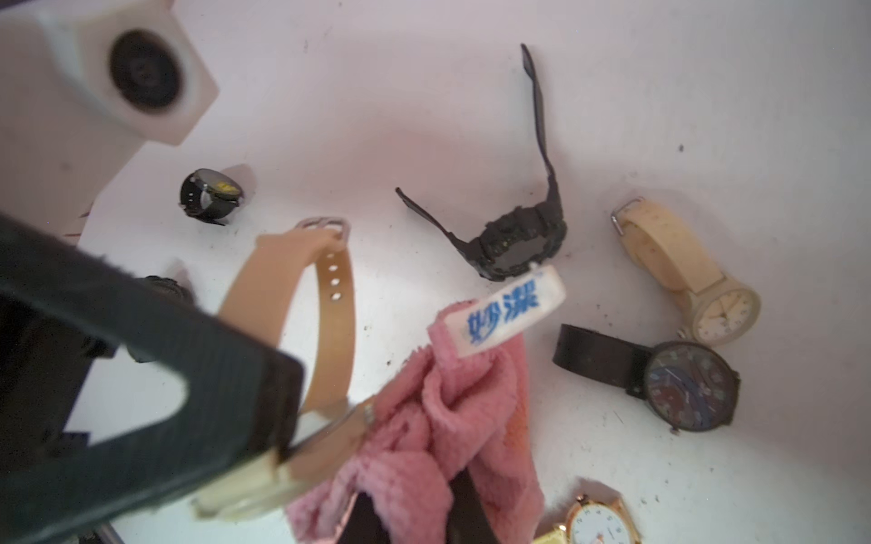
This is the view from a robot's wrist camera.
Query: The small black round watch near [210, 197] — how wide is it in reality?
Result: Probably around 5.7 cm.
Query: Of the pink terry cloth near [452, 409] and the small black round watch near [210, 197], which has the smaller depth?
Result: The closer one is the pink terry cloth.
